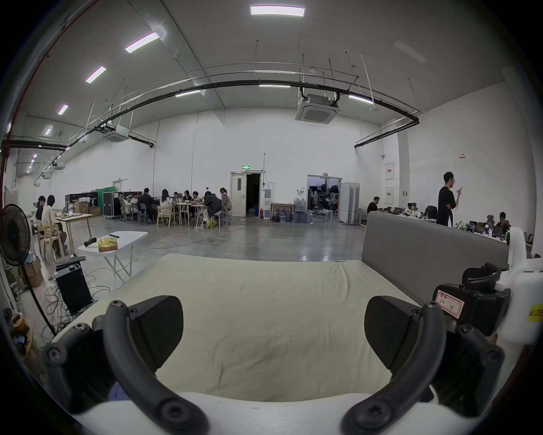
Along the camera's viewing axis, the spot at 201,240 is 3.57 m out.
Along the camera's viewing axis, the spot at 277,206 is 6.76 m out.
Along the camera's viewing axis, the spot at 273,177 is 6.95 m out.
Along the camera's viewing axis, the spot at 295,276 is 1.17 m out.
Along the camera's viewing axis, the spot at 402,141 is 5.40 m out.
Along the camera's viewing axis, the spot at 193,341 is 0.50 m out.
